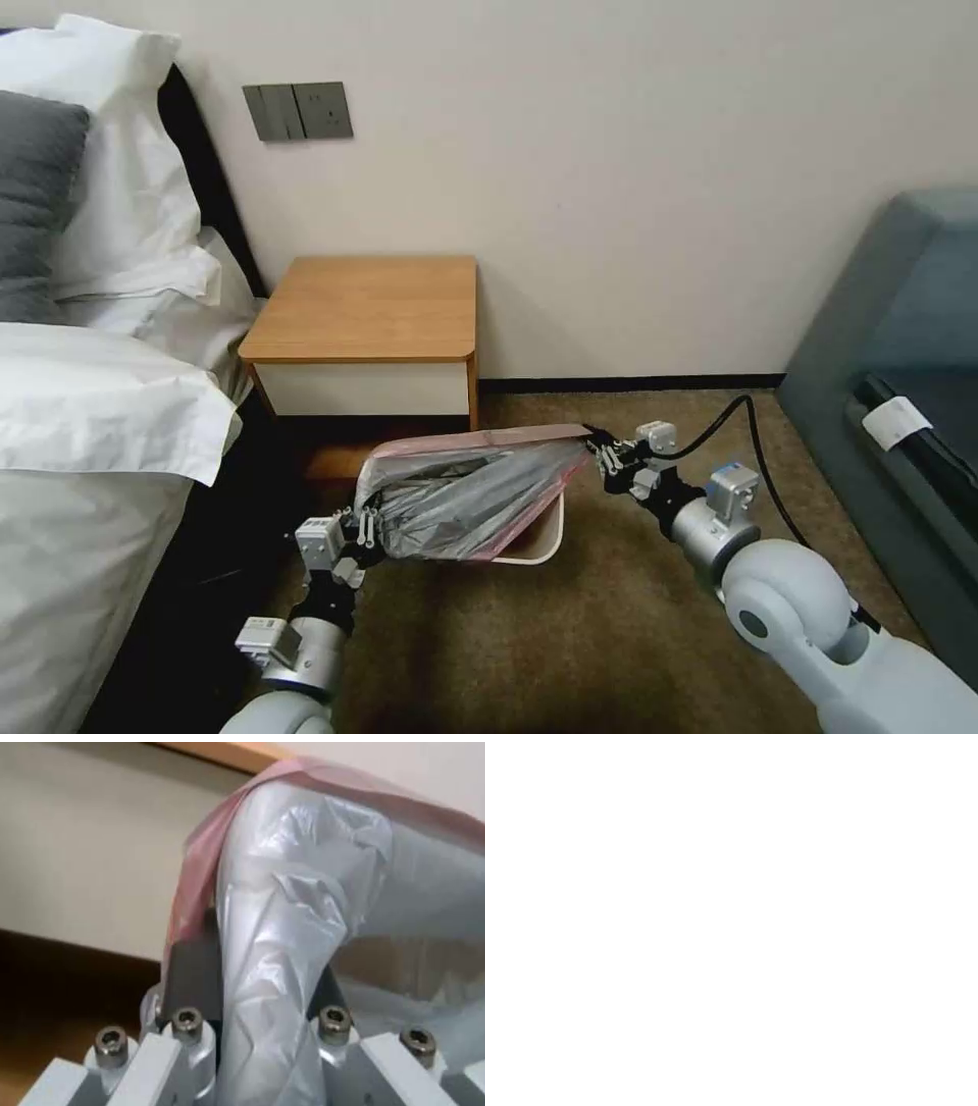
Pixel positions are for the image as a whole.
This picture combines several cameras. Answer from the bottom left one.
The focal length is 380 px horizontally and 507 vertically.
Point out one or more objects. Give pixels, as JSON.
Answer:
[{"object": "bag", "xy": [297, 880]}]

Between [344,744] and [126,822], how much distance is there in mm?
474

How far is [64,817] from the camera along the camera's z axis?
29.5 centimetres

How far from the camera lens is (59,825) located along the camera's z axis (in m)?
0.296

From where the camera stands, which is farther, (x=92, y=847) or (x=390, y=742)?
(x=390, y=742)

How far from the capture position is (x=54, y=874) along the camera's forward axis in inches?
12.13

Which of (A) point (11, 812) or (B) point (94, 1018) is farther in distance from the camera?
(B) point (94, 1018)

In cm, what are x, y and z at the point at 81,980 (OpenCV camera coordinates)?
(-28.2, 7.4, 64.3)

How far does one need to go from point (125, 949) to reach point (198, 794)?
12.4cm

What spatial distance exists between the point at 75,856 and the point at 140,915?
66 millimetres

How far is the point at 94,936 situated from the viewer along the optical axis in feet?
1.091

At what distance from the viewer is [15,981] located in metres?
0.591

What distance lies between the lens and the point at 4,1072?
1.530 feet

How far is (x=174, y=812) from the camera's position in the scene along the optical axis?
1.022ft

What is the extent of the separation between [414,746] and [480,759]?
12.9cm

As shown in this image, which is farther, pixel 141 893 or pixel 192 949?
pixel 141 893

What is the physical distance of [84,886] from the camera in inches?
12.47

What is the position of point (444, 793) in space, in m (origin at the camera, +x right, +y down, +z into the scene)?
(0.361, -0.177, 0.728)
